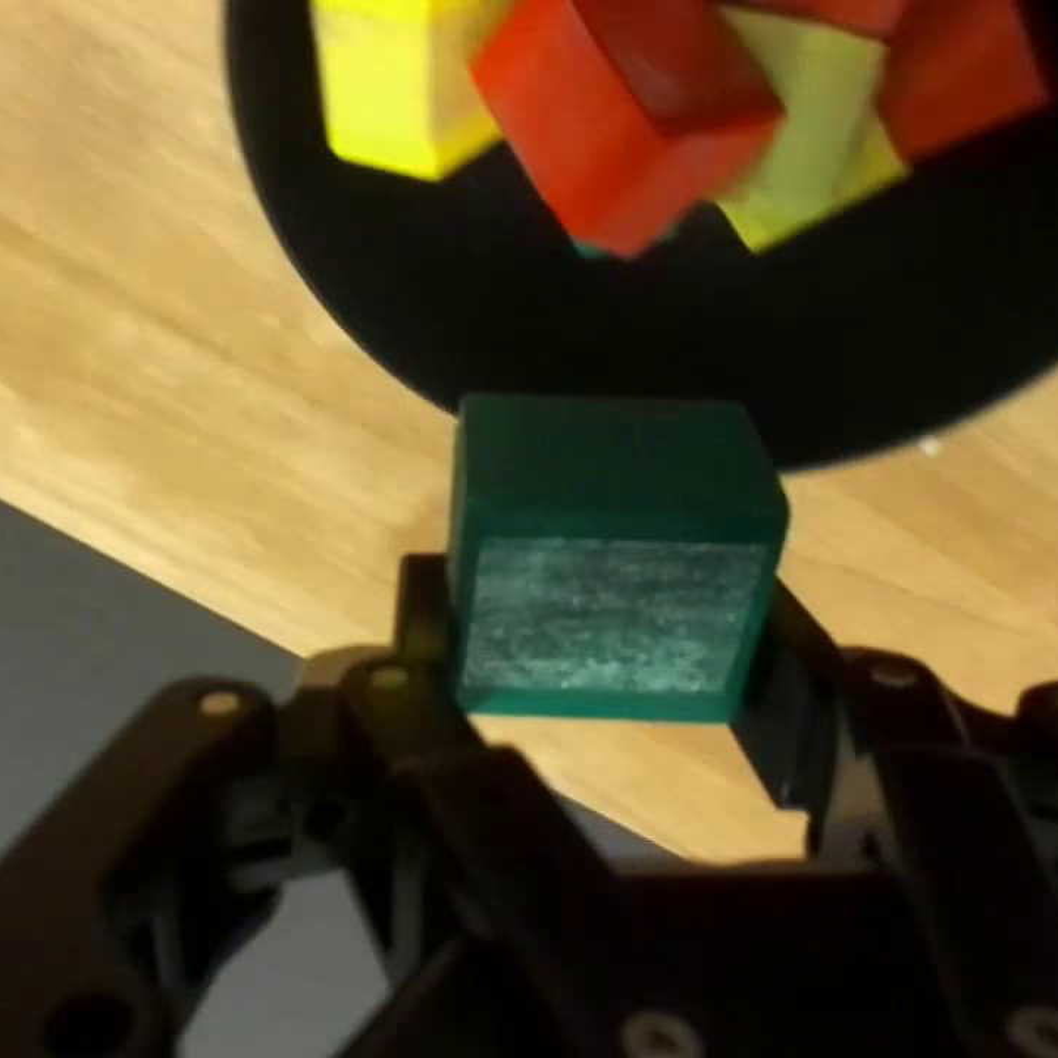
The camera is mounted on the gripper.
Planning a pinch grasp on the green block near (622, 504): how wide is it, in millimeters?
I'd put it at 41 millimeters.

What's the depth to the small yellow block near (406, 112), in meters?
Somewhere near 0.206 meters.

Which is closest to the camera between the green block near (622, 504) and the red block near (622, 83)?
The nearer one is the green block.

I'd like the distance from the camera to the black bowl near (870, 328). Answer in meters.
Roughly 0.234 meters.

